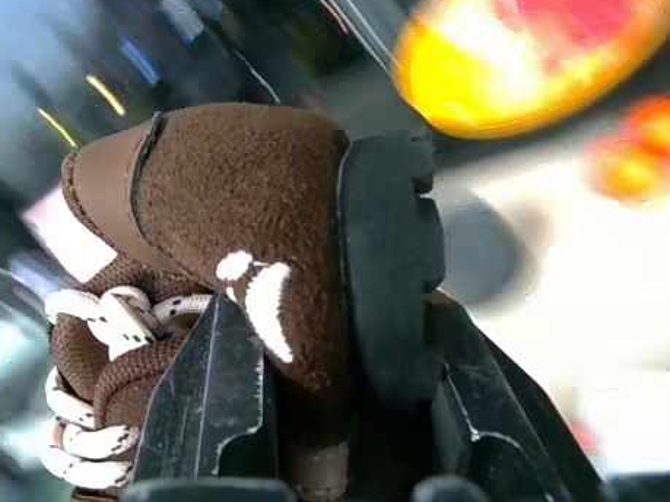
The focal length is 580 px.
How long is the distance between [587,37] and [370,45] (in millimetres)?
460

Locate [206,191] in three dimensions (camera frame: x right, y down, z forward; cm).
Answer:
(-1.7, -0.8, 7.5)

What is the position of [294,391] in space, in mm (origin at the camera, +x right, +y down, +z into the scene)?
(-5, 17, 68)

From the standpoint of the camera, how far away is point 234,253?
0.07m

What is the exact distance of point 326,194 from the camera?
0.241ft

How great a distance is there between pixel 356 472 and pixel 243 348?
0.02 meters

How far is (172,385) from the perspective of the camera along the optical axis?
0.07 metres

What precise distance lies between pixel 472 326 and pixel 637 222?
0.37 meters

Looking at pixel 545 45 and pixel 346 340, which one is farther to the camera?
pixel 545 45

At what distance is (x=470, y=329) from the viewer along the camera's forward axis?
81 mm

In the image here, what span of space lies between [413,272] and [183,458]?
33 mm

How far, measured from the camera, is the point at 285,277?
6.8 centimetres

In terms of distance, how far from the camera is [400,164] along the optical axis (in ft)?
0.25

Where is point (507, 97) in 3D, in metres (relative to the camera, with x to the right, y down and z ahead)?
(0.109, -0.098, 0.382)

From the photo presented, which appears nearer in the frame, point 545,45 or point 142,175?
point 142,175

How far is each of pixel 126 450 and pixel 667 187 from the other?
1.323ft

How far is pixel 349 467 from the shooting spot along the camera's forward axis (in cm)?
7.2

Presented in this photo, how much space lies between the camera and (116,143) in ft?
0.30

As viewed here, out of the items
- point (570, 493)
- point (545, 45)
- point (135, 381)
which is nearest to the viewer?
point (570, 493)

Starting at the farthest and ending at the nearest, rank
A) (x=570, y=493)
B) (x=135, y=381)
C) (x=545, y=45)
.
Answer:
(x=545, y=45)
(x=135, y=381)
(x=570, y=493)

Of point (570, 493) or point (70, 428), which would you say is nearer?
point (570, 493)

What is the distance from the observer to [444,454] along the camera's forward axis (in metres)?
0.07
